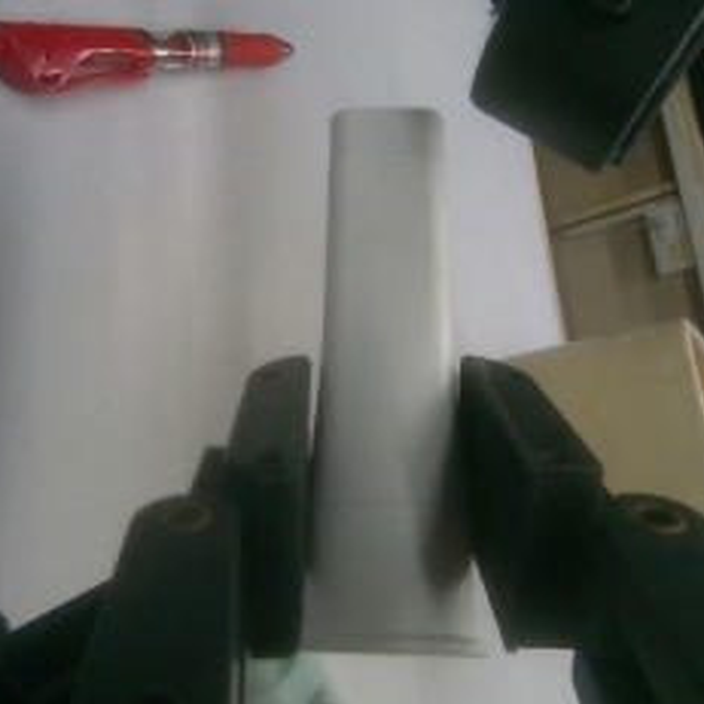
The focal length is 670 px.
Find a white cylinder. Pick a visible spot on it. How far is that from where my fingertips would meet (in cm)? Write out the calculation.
Where the fingertips would meet: pixel (377, 404), depth ~ 11.2 cm
White cylinder: pixel (391, 589), depth ~ 7.4 cm
Forward = object depth - fingertip depth = 7.4 - 11.2 = -3.8 cm
Right of the fingertips ~ -0.1 cm
Down from the fingertips ~ 1.9 cm
Total distance = sqrt(forward**2 + right**2 + down**2) = sqrt((-3.8)**2 + (-0.1)**2 + 1.9**2) = 4.2 cm
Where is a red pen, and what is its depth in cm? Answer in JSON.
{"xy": [44, 56], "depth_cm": 15.9}
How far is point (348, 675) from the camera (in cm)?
22.0
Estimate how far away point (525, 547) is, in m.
0.067
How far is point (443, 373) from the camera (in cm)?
8.2
